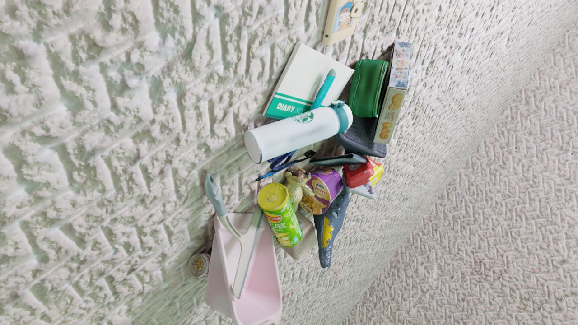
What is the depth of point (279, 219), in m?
0.97
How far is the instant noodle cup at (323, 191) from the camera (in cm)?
108.5
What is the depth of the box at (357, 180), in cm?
113.3
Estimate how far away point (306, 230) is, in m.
1.12
